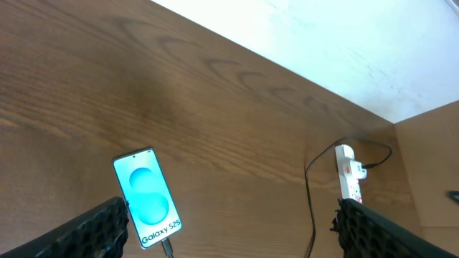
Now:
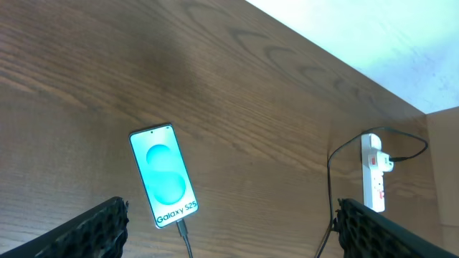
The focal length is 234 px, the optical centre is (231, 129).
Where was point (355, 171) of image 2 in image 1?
[332, 181]
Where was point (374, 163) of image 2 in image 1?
[348, 172]
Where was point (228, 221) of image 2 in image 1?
[212, 237]
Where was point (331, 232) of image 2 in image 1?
[315, 241]
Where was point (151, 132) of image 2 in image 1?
[133, 156]
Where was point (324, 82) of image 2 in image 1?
[295, 101]
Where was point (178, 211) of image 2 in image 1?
[162, 231]
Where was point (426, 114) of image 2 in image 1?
[394, 123]
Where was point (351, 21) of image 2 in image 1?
[312, 46]
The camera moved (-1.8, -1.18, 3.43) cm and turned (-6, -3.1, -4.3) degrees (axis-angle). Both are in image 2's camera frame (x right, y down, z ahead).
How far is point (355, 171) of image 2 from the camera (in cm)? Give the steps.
Same point in image 1: (332, 181)
Lens distortion: small
Without the rotation = (332, 181) rotated by (6, 3.1, 4.3) degrees = (342, 165)
Shift in x = 342 − 355 = -13 px
Pixels from centre = 342 − 231 = 111 px
Depth = (focal length × move right − pixels from centre × move ahead) / shift = (234 × (-1.8) − 111 × 3.43) / (-13) = (-421.2 − 380.73) / (-13) = -801.93 / (-13) = 61.7 cm
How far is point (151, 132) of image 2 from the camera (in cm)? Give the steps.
Same point in image 1: (133, 156)
Lens distortion: small
Without the rotation = (133, 156) rotated by (6, 3.1, 4.3) degrees = (147, 124)
Shift in y = 124 − 132 = -8 px, too small to triangulate
Depth by eye ≈ 36.0 cm
